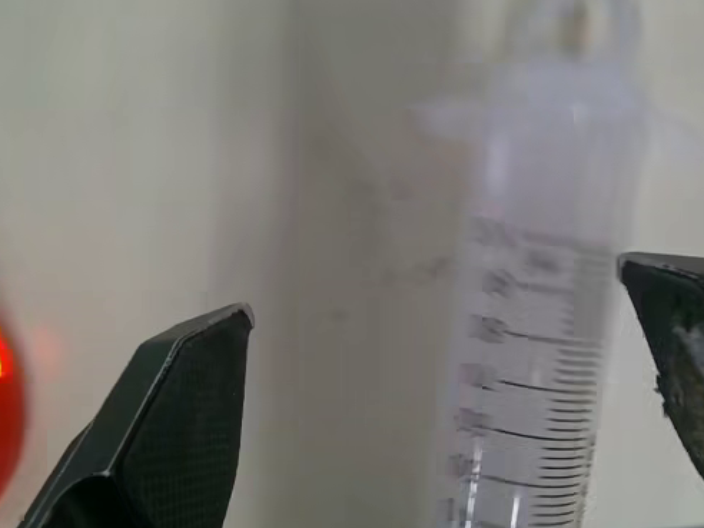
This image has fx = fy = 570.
1. Work out which of the syringe seen at column 540, row 328 and pixel column 232, row 89 is closer to the camera.
the syringe seen at column 540, row 328
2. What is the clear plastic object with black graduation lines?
A syringe
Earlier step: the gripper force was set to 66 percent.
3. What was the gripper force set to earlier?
66 percent
4. How far does the camera sit from pixel column 128, row 460?
about 6.3 cm
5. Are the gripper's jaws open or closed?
The gripper's jaws are open.
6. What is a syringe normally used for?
Injecting or drawing up liquids
7. How much distance lies between the syringe seen at column 540, row 328 and pixel column 580, row 429, point to point?
about 2.3 cm
8. What's the straight distance from pixel column 128, row 460 over to pixel column 232, row 89?
about 12.2 cm
